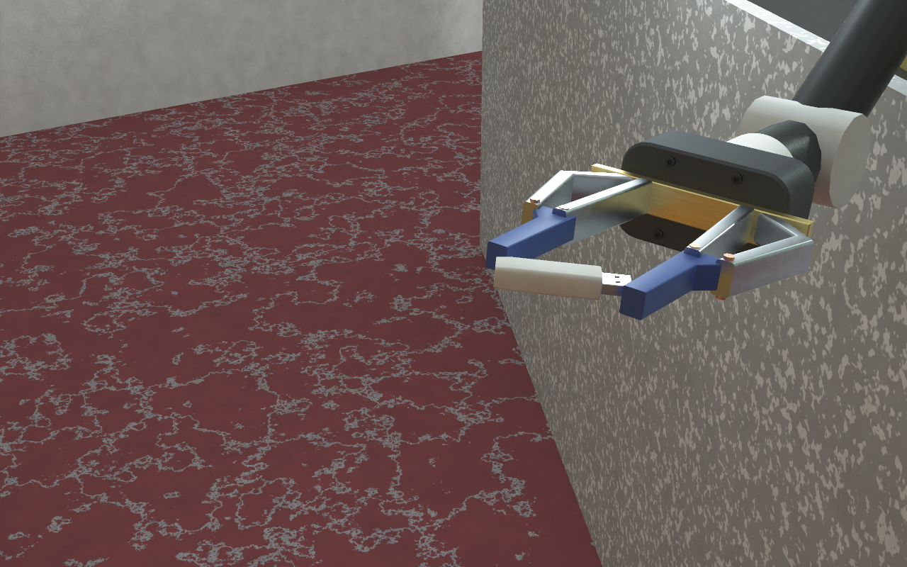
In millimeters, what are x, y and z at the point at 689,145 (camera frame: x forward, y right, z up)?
(533, 115, 67)

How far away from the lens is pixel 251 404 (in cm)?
202.5

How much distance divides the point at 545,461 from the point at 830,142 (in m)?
1.310

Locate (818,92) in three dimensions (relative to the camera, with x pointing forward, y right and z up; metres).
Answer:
(0.633, 0.211, 0.110)

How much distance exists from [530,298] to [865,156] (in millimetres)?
1443

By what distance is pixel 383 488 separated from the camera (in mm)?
1786

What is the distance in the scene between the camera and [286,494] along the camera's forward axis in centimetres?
177.1

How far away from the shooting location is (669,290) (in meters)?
0.424

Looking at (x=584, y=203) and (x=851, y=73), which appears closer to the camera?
(x=584, y=203)

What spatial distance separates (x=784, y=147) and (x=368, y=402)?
5.008 feet

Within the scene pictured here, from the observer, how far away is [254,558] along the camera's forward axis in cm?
162.5

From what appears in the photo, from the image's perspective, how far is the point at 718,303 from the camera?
107.4cm

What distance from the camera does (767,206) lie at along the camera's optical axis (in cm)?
50.5

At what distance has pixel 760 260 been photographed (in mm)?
449

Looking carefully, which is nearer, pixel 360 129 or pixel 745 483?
pixel 745 483

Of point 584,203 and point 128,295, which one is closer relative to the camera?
point 584,203

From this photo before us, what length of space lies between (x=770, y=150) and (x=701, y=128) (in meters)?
0.554

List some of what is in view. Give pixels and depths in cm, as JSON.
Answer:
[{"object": "USB stick", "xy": [556, 278], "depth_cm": 42.0}]
